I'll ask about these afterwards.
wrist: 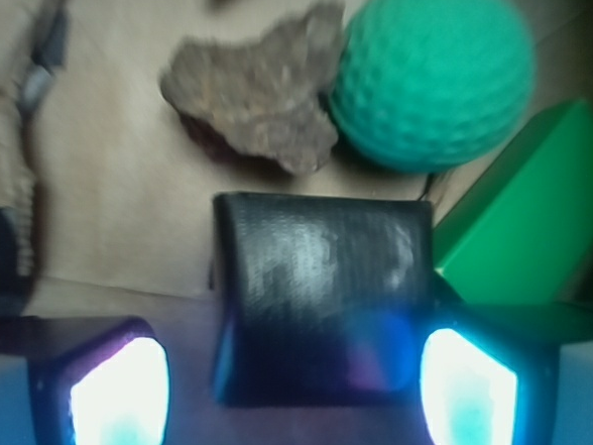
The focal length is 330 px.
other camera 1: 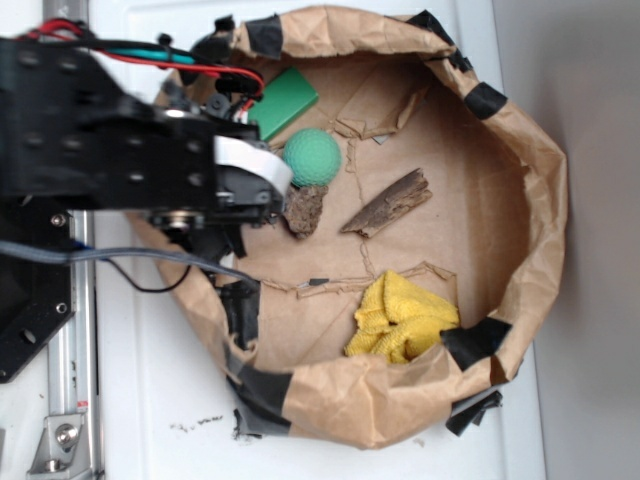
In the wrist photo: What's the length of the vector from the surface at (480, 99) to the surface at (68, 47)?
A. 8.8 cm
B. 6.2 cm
A
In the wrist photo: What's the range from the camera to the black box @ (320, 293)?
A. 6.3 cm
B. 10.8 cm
A
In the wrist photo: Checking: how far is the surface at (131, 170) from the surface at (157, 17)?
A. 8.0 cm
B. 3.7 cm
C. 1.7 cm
B
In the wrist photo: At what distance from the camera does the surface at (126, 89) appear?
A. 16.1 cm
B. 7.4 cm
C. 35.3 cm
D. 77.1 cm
B
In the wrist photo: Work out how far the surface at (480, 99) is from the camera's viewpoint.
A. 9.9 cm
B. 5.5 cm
B
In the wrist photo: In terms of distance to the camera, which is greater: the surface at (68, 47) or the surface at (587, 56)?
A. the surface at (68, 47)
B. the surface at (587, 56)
B
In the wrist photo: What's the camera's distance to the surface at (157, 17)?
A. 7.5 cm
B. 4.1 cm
A
